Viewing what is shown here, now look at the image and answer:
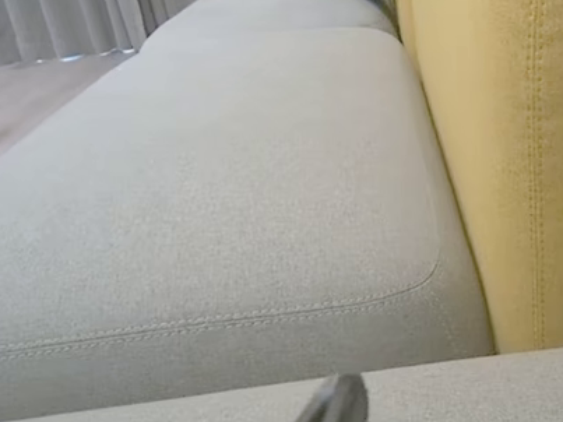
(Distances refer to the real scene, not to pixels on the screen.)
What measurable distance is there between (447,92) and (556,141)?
307mm

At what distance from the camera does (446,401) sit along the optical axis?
0.343 meters

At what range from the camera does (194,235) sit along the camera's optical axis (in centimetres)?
62.7

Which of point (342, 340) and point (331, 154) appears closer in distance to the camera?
point (342, 340)

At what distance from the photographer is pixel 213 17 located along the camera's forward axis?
181.6 centimetres

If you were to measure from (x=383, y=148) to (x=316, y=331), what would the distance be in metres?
0.315

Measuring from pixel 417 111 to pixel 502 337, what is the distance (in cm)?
50.9

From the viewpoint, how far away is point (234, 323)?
548 mm

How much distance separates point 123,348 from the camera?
55.9 cm

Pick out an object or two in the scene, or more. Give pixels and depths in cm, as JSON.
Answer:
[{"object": "grey fabric sofa seat", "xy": [161, 200], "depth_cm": 69.8}]

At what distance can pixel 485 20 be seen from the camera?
1.487 ft

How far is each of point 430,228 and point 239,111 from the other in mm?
385

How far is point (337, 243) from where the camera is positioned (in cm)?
59.1

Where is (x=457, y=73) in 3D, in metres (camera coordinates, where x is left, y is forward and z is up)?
(-0.152, 0.619, 0.123)

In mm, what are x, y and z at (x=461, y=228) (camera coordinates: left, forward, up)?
(-171, 669, -13)

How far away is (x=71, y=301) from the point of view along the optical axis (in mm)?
591

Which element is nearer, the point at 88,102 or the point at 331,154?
the point at 331,154
